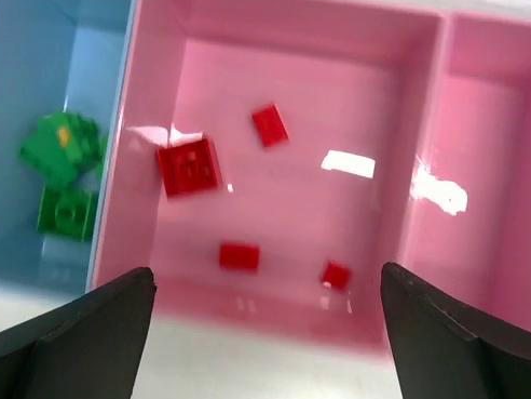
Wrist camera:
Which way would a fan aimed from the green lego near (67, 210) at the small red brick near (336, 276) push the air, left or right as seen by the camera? Right.
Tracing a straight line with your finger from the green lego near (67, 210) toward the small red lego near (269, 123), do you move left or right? Right.
